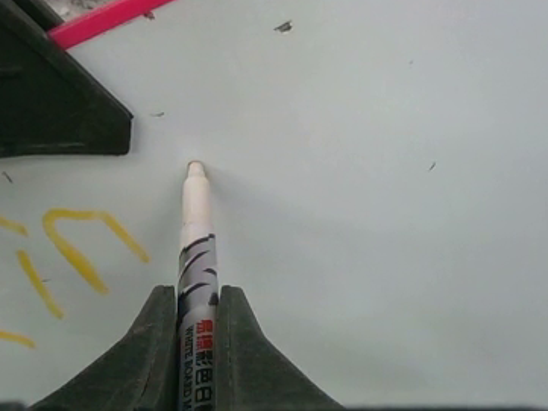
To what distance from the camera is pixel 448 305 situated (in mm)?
232

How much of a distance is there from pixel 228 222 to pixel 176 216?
0.02 meters

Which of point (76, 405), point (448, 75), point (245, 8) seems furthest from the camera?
point (448, 75)

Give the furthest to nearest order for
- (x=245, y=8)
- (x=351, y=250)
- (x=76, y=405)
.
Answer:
(x=351, y=250) > (x=245, y=8) > (x=76, y=405)

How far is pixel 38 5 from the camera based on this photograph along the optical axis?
0.523 ft

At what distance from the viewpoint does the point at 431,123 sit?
0.19 m

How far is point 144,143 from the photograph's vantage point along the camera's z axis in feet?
0.58

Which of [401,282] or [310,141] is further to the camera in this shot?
[401,282]

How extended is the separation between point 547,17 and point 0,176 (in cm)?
17.0

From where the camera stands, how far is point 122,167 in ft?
0.59

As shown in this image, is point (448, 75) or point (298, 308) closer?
point (448, 75)

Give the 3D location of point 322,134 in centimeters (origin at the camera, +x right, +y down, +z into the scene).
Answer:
(1.5, -2.2, 18.8)

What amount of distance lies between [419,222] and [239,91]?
0.263ft

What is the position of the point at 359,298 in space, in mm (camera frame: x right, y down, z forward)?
(31, 34, 222)

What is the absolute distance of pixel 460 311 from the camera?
0.770 ft

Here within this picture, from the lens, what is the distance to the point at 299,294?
0.707ft

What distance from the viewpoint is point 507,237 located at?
22.1cm

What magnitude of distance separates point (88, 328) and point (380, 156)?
0.380 ft

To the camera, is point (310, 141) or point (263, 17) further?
point (310, 141)

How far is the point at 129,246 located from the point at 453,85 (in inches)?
4.49

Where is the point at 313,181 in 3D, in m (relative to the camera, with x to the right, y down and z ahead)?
(0.012, -0.008, 0.195)

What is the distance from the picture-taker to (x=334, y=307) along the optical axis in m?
0.22
